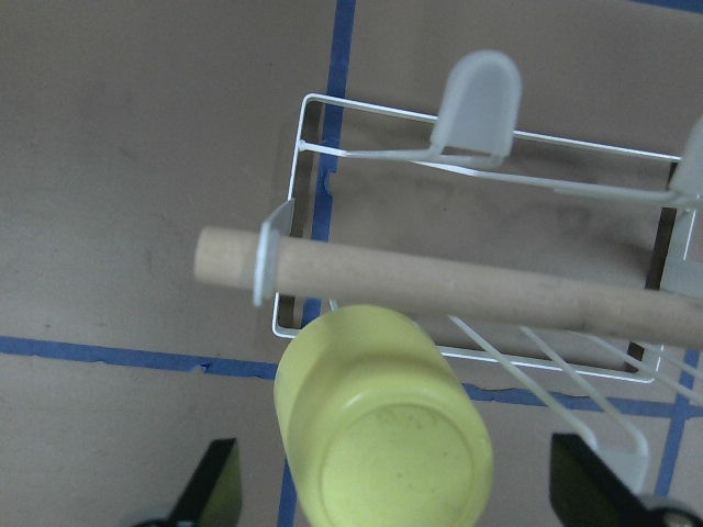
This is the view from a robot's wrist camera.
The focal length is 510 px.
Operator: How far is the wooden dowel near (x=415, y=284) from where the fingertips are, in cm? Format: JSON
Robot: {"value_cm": 6.8}
